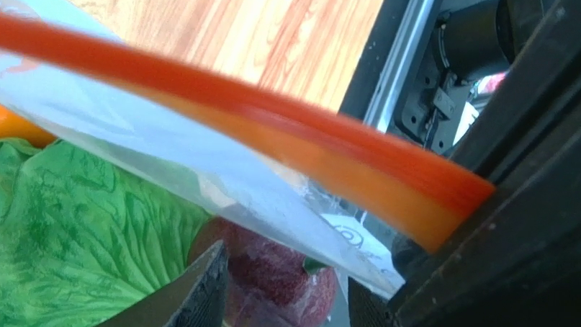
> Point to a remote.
Not in this picture.
